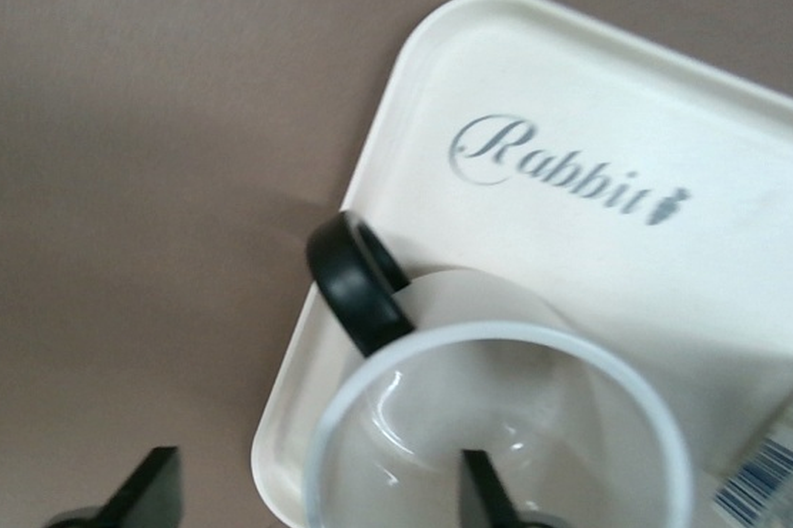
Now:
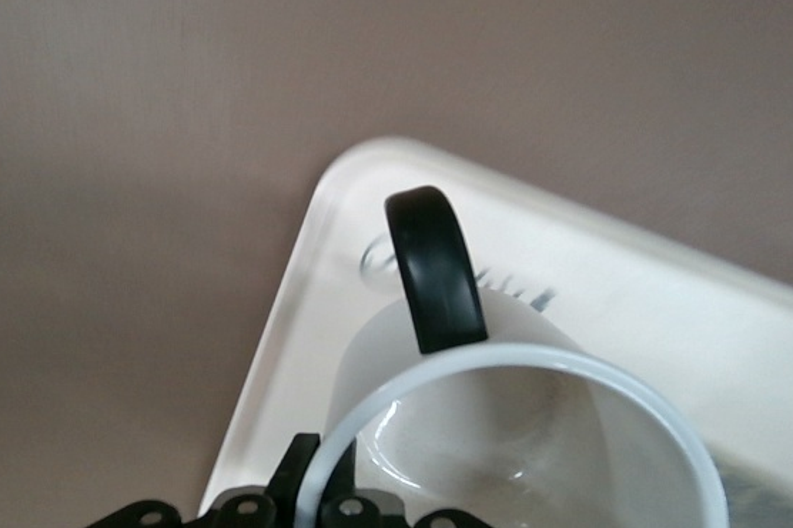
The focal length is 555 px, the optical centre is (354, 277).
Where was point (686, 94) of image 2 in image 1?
out of view
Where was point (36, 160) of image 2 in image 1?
[54, 21]
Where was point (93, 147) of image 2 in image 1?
[123, 4]
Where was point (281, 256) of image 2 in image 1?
[353, 141]
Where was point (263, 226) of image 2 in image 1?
[331, 104]
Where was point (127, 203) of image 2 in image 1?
[166, 75]
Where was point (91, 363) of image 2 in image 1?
[127, 269]
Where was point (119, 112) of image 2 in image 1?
out of view
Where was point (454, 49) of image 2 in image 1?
out of view
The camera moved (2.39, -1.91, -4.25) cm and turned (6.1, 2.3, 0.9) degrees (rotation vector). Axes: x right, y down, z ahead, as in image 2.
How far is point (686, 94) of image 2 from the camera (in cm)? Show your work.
Same point in image 1: out of view, so can't triangulate
Depth ≈ 24.4 cm
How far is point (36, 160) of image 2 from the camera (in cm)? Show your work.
Same point in image 1: (54, 21)
Lens distortion: small
With the camera's turn undone = (54, 21) rotated by (-6.1, -2.3, -0.9) degrees = (34, 89)
Disparity in y = 89 − 160 = -71 px
Pixels from centre = 89 − 277 = -188 px
Depth = (focal length × move down − pixels from centre × move ahead) ÷ disparity = (555 × (-1.91) − (-188) × (-4.25)) ÷ (-71) = (-1060.05 − 799) ÷ (-71) = -1859.05 ÷ (-71) = 26.2 cm
